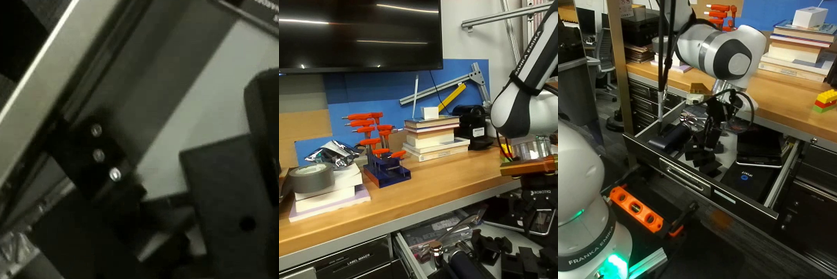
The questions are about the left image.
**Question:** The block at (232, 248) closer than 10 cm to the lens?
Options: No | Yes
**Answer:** No

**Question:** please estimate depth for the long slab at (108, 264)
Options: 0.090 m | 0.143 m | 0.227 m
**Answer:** 0.227 m

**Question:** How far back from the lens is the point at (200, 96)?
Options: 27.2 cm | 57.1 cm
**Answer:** 27.2 cm

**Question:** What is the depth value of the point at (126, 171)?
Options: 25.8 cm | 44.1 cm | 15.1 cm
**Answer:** 25.8 cm

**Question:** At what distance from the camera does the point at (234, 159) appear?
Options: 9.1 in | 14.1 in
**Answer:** 9.1 in

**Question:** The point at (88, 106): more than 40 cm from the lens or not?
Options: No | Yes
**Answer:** No

